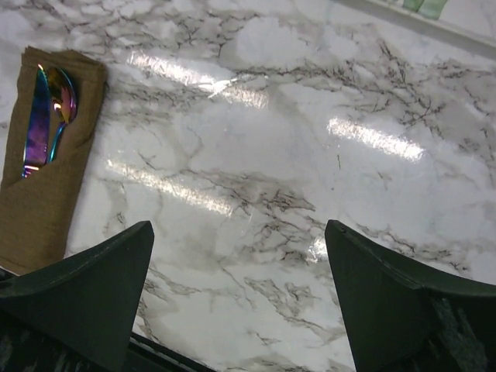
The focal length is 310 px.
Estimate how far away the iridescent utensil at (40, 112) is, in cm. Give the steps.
True span ≈ 9.7 cm
Edge pixels: (33, 172), (45, 75)
Span in the image = √((45 - 33)² + (172 - 75)²) = 98 px
Distance from the camera = focal length × true span / span in the image = 310 × 9.7 / 98 = 30.7 cm
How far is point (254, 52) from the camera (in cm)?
27.4
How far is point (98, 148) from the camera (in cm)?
31.9
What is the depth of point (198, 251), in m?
0.313
